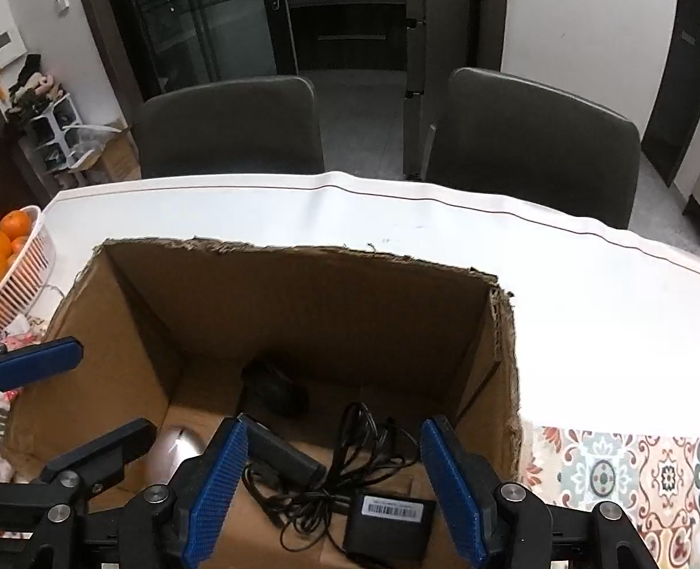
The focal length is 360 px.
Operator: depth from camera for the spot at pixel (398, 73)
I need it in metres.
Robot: 2.725 m
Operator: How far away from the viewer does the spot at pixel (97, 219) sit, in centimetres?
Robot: 47.5 cm
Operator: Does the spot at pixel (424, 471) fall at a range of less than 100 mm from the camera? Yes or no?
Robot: No
